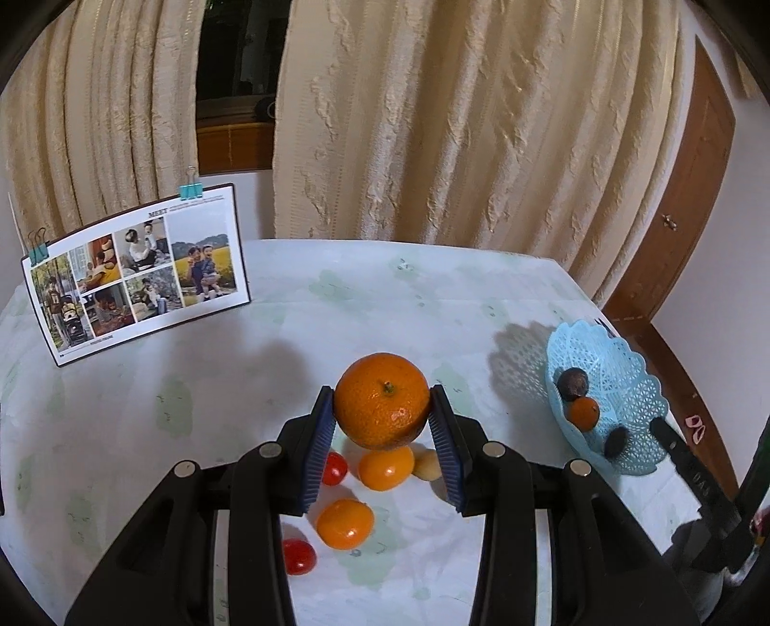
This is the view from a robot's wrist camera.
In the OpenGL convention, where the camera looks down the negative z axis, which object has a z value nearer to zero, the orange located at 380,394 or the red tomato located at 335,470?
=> The orange
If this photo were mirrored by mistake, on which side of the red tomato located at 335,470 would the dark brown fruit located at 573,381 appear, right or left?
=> Left
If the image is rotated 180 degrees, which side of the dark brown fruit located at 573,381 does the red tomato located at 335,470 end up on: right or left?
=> Right
